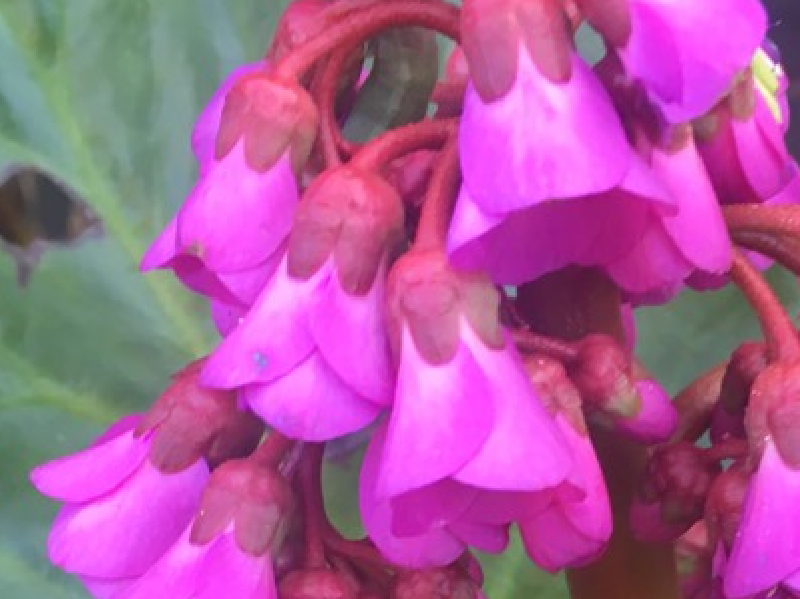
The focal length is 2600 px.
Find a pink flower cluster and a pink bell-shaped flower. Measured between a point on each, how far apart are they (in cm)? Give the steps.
Pink flower cluster: at (477, 356), depth ~ 19.8 cm
Pink bell-shaped flower: at (457, 427), depth ~ 19.6 cm
Offset across the image ~ 0.6 cm
Depth offset = 19.8 - 19.6 = 0.2 cm
Distance = sqrt(offset across the image**2 + depth offset**2) = sqrt(0.6**2 + 0.2**2) = 0.6 cm
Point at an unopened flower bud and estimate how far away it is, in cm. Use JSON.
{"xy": [666, 15], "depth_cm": 19.5}
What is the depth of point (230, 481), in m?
0.214
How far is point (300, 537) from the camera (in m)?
0.224
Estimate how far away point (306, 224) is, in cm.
20.1
